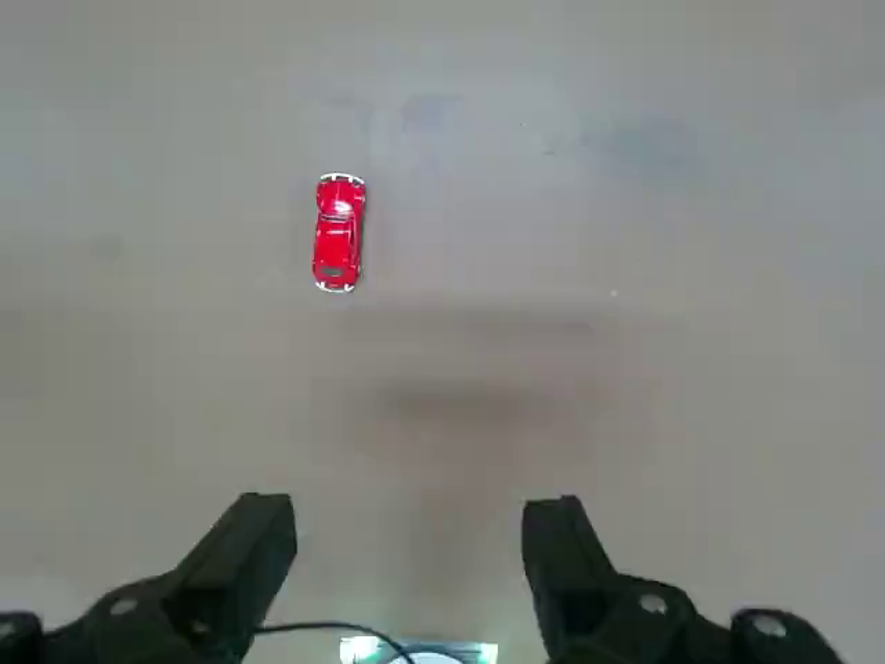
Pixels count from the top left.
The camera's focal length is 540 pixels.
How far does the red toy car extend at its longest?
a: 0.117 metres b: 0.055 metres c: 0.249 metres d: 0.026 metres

a

